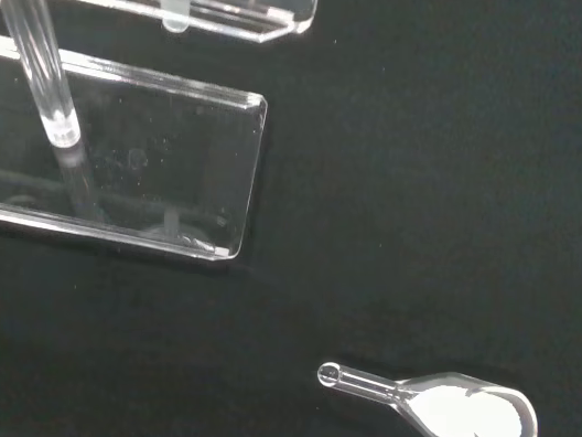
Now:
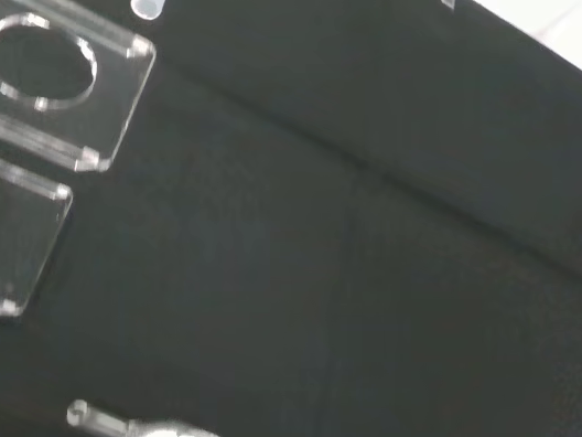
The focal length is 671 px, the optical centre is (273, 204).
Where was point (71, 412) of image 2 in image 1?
[321, 373]
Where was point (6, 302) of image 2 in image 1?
[218, 250]
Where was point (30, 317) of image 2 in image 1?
[248, 257]
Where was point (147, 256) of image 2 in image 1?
[373, 161]
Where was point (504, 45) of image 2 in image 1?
out of view
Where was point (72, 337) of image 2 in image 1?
[303, 277]
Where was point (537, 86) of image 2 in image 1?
out of view
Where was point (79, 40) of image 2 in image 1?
out of view
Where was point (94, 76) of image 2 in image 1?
out of view
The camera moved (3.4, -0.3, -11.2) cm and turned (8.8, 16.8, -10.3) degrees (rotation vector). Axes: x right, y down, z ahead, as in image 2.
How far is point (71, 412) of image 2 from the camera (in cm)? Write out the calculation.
Same point in image 1: (321, 373)
Lens distortion: small
With the camera's turn undone = (321, 373) rotated by (-8.8, -16.8, 10.3) degrees = (75, 483)
Disparity in y = 483 - 412 = 71 px
Pixels from centre = 483 - 204 = 279 px
Depth = (focal length * move down - pixels from centre * move ahead) / disparity = (671 * (-0.3) - 279 * (-11.2)) / 71 = (-201.3 - (-3124.8)) / 71 = 2923.5 / 71 = 41.2 cm
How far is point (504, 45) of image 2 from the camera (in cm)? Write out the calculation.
Same point in image 1: out of view, so can't triangulate
Depth by eye: about 84.5 cm
